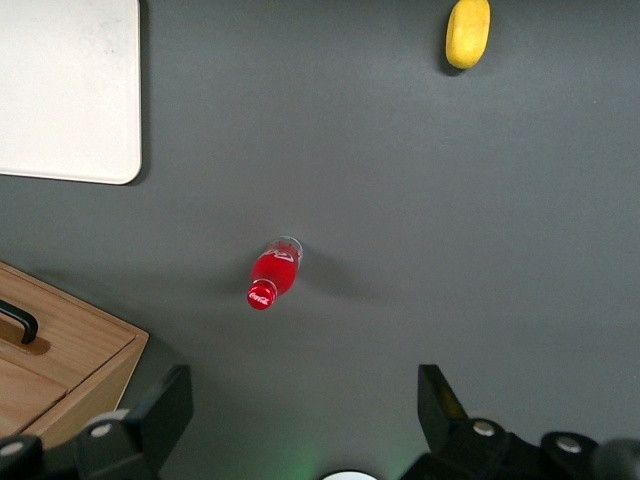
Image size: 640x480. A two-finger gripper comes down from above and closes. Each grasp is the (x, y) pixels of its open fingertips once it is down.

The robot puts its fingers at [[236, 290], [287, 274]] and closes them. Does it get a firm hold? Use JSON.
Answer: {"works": true}

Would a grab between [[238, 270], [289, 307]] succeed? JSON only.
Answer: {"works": true}

